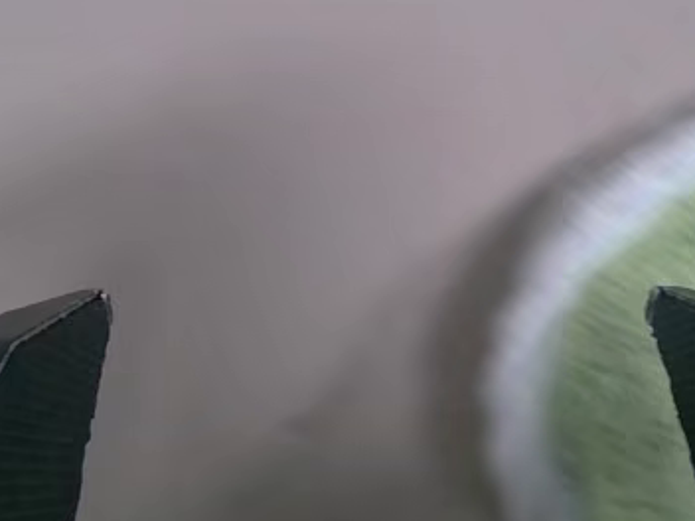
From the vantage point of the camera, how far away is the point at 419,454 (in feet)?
0.400

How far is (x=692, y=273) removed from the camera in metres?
0.129

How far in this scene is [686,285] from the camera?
0.128 metres

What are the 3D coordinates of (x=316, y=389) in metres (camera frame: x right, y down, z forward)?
(-0.005, 0.021, 0.127)

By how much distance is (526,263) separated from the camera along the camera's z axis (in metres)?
0.134

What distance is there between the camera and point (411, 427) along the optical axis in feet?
0.407

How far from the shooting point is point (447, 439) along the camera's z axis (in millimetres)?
123

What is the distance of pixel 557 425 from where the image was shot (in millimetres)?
119

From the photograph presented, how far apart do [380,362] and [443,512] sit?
25 mm

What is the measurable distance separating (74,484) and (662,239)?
9.9cm

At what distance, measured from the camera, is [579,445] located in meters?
0.118

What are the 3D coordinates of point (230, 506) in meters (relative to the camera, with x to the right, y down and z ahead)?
(-0.017, 0.036, 0.113)

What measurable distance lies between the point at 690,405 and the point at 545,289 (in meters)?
0.037

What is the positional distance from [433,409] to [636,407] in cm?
3.0

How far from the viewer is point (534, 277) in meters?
0.132

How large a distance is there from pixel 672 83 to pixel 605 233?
0.037m

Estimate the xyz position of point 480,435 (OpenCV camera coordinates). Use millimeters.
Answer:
(21, 27, 124)

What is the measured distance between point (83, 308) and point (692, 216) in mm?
100
